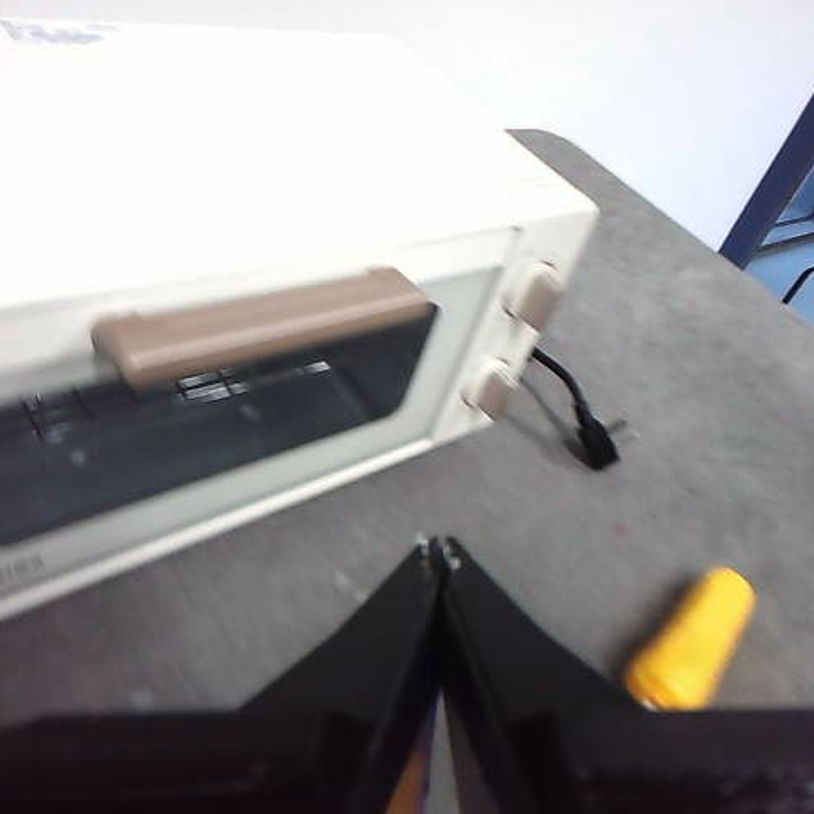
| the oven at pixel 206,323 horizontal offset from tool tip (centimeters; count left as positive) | 8.8 |
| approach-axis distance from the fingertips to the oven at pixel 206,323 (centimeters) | 17.8 |
